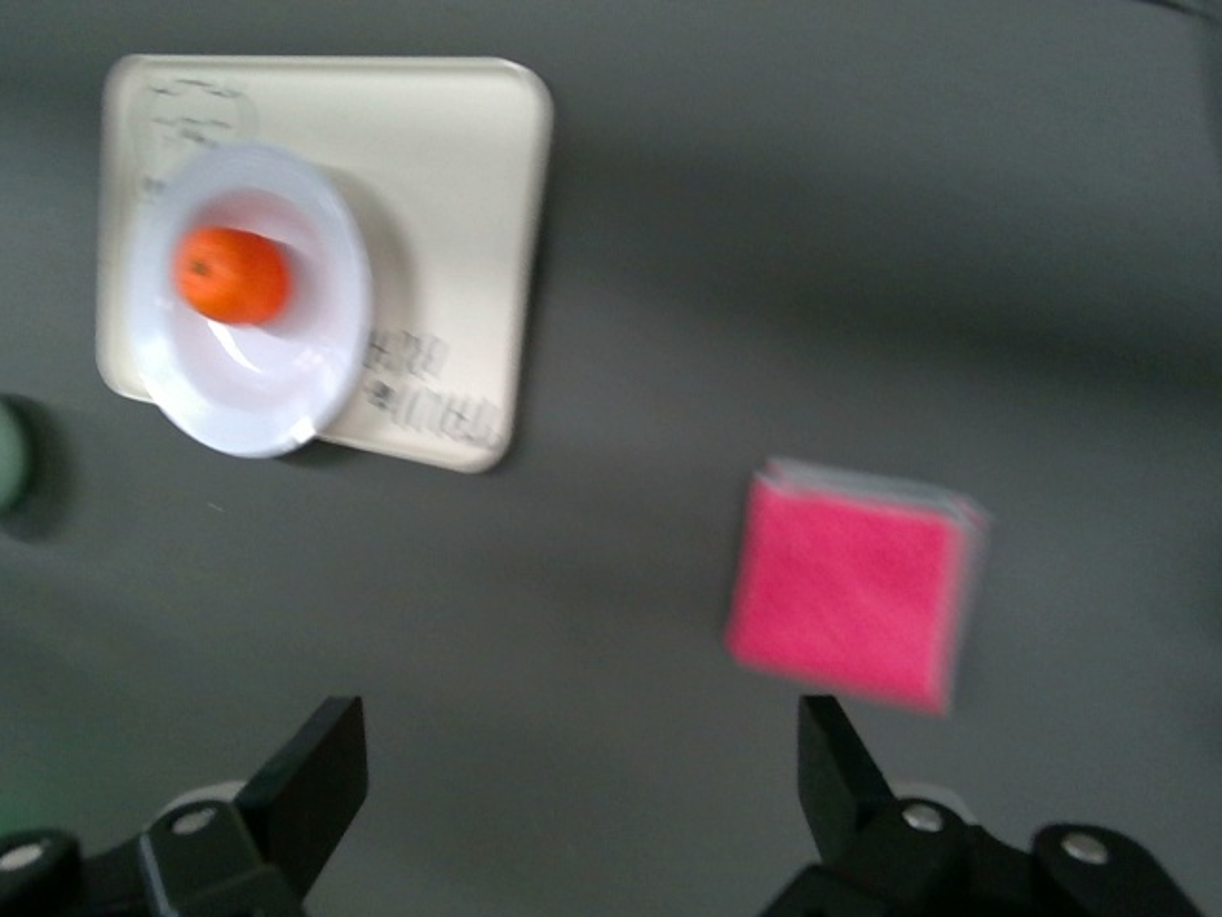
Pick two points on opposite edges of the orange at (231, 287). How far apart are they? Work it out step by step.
Real size: about 6.4 cm
Edge pixels: (231, 230), (231, 323)
Apparent size = 323 - 230 = 93 px
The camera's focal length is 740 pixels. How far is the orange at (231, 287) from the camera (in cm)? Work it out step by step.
Distance = focal length * real size / apparent size = 740 * 6.4 / 93 = 50.9 cm
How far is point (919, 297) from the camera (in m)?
0.412
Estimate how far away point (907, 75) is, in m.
0.403
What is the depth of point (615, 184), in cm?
46.3
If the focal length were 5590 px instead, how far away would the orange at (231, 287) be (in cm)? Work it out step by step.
Distance = focal length * real size / apparent size = 5590 * 6.4 / 93 = 384.7 cm
